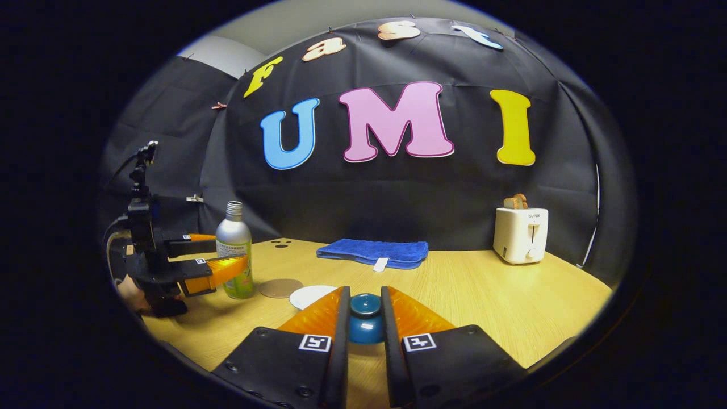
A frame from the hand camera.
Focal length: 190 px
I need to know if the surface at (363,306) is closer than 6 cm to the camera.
No
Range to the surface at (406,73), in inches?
About 19.3 in
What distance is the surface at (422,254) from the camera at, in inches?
About 19.9 in
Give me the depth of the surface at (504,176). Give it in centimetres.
About 43.7 cm
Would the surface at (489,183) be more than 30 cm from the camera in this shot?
Yes
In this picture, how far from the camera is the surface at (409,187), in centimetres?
About 59.5 cm
